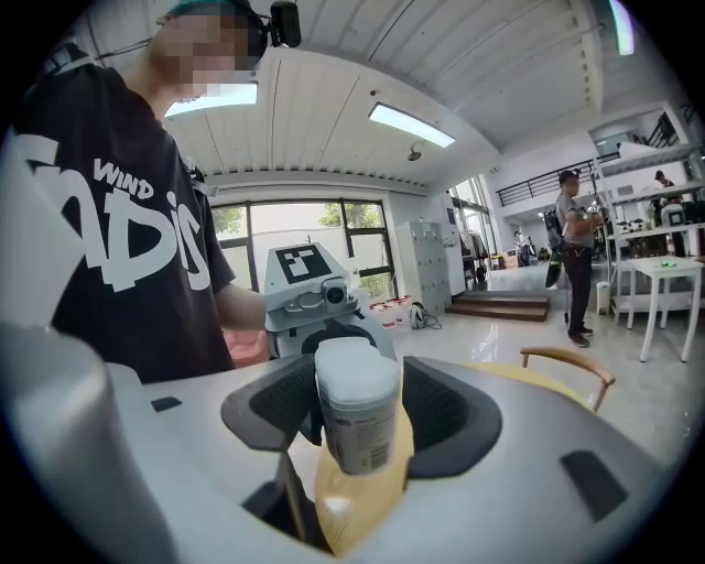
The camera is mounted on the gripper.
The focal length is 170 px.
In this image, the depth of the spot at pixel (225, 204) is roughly 93.2 in.
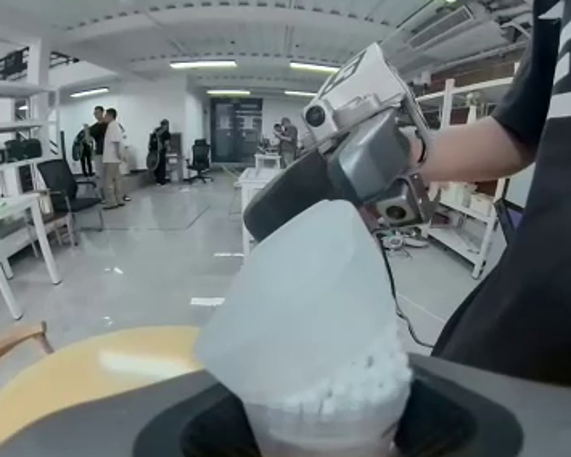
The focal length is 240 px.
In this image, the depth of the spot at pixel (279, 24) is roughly 129.2 in.
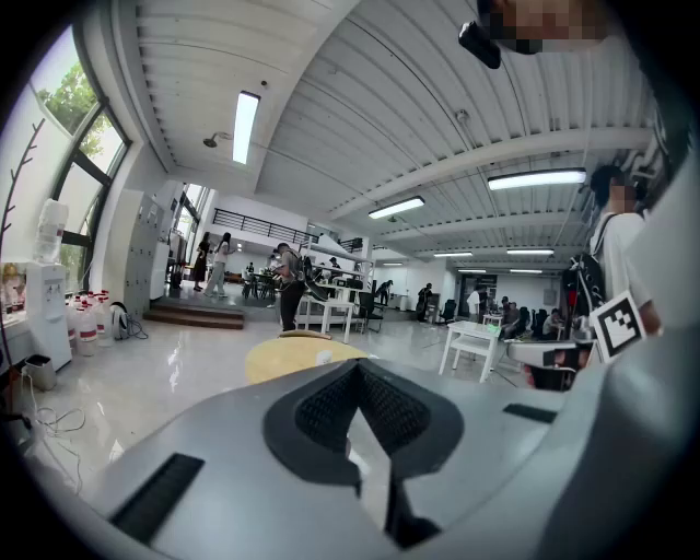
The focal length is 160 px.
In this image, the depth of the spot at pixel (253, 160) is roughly 86.9 in.
